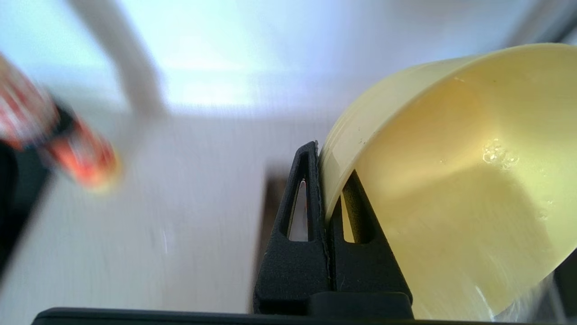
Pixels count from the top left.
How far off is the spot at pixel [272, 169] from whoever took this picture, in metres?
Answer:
0.393 m
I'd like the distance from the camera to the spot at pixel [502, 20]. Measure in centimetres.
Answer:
32.9 cm
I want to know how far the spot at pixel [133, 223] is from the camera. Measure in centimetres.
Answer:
36.6 cm
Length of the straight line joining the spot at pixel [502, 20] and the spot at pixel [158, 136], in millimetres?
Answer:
461 mm
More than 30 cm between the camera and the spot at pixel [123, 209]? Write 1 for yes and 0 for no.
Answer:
1
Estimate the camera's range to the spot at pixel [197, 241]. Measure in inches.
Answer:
13.7 in
